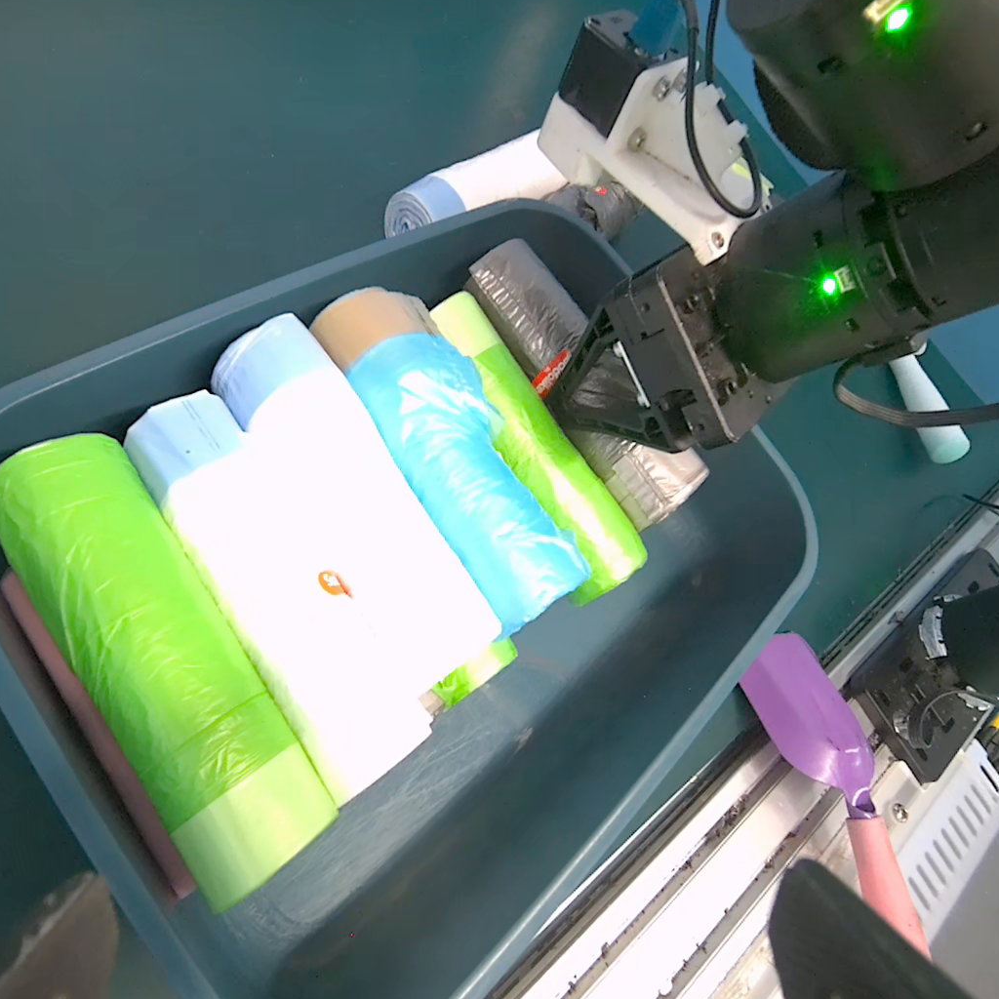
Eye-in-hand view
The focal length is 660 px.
Is the white roll seen at (218,480) less than 0.36 meters from where the fingers end? Yes or no?
Answer: yes
Under 0.07 meters from my fingertips to the green roll seen at (94,553)? Yes or no?
Answer: no
